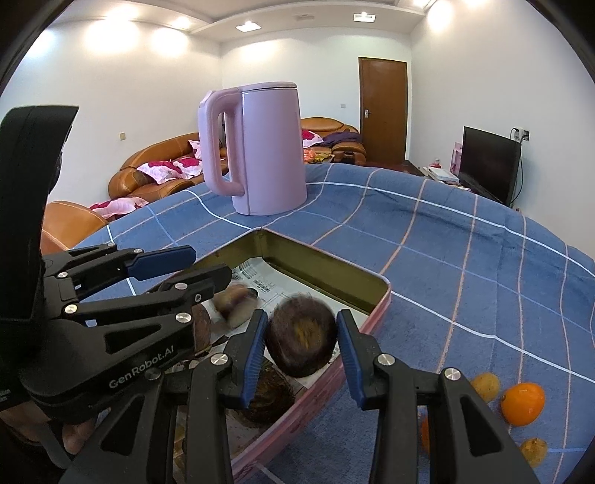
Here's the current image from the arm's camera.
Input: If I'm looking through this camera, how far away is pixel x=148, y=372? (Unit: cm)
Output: 6 cm, roughly.
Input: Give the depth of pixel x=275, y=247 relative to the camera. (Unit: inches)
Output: 9 in.
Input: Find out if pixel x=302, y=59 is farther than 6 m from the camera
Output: No
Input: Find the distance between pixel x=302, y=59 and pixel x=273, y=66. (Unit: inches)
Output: About 21 in.
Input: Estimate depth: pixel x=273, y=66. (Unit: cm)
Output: Close to 304 cm.
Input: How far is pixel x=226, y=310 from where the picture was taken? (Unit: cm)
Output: Pixel x=226, y=310 sits about 18 cm away.
